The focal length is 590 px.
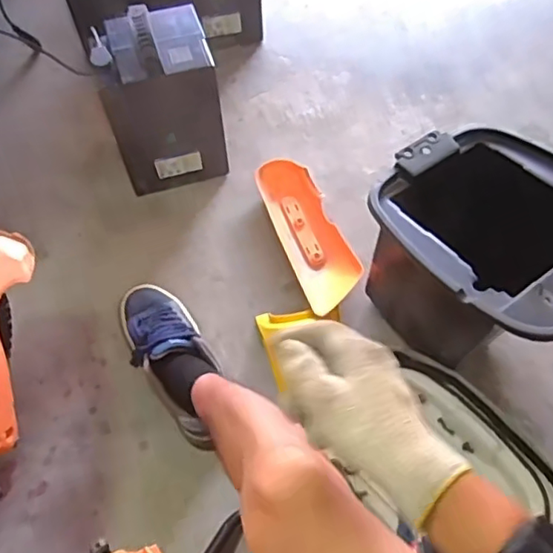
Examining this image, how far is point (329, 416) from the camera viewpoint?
403 millimetres

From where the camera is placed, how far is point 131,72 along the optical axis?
0.870 meters

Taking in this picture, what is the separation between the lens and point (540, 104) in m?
1.169

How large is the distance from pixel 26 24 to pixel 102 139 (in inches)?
14.43

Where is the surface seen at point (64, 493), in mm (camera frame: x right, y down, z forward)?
(-289, 296, 844)

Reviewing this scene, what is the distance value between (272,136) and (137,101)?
1.035ft

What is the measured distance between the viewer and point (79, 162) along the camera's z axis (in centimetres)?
110.6

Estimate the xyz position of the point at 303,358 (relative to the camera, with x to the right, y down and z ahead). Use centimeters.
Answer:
(2.0, 5.9, 42.9)

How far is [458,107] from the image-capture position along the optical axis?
3.868ft

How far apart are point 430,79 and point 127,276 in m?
0.742

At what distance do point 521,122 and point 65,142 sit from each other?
2.996 feet

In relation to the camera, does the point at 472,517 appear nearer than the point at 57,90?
Yes

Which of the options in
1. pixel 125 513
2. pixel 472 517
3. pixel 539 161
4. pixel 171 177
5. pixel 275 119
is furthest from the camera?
pixel 275 119

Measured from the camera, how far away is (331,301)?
0.893 meters

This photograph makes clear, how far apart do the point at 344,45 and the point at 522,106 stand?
0.419 meters

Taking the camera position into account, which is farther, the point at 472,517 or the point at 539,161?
the point at 539,161

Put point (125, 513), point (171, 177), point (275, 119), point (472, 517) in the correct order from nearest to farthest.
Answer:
point (472, 517) < point (125, 513) < point (171, 177) < point (275, 119)

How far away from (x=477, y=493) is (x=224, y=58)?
1.100 m

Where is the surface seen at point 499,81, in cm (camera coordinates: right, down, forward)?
(46.5, -40.6, 117.6)

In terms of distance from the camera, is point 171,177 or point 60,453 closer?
point 60,453

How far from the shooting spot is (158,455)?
34.36 inches

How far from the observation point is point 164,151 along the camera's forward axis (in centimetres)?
100.6

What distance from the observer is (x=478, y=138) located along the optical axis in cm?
74.4
